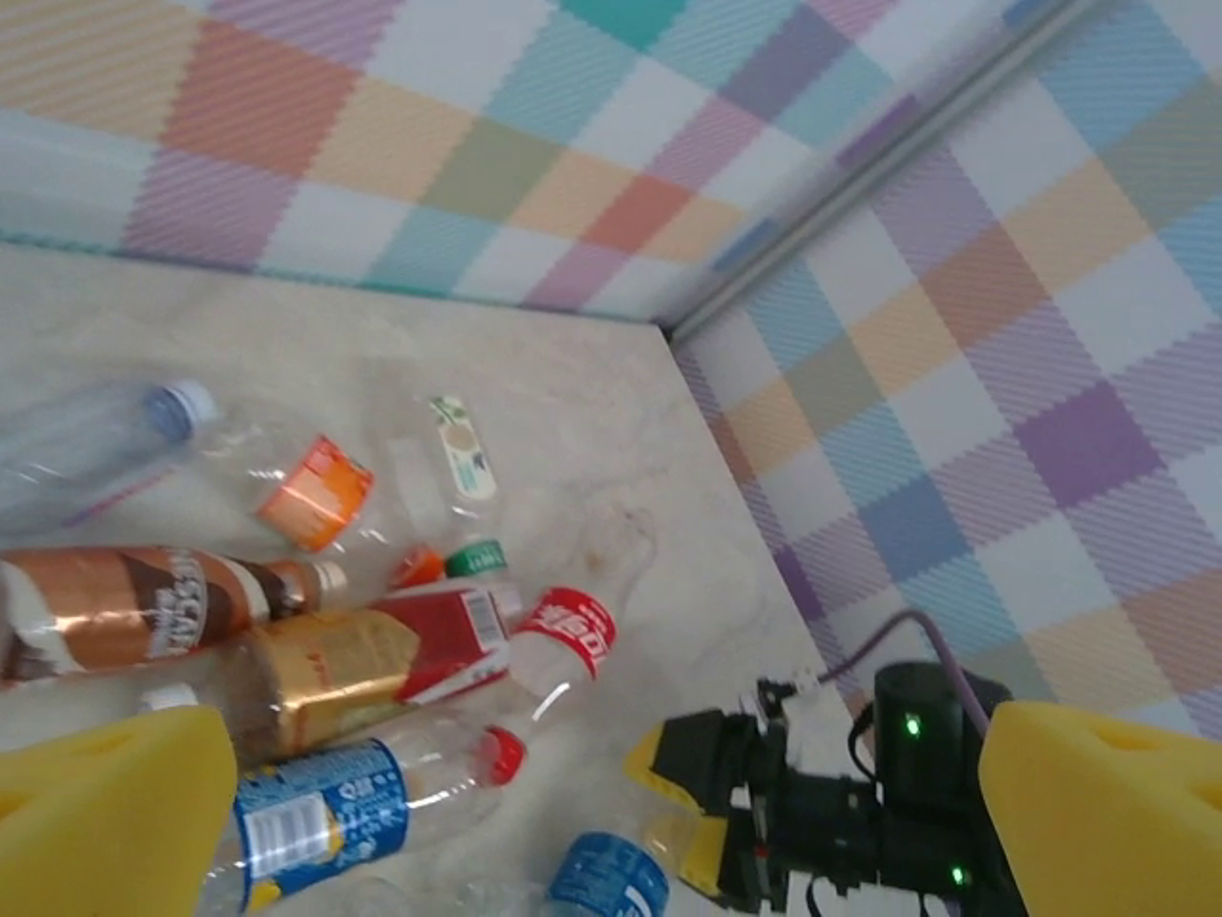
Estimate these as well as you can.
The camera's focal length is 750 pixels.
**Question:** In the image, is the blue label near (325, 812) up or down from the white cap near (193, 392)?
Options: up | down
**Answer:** down

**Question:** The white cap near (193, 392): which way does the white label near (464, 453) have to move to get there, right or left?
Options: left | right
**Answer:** left

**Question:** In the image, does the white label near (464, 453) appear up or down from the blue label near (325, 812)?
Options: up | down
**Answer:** up

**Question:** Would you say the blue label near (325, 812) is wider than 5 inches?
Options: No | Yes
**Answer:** No

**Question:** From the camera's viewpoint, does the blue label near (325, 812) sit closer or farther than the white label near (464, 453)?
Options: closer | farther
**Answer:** closer

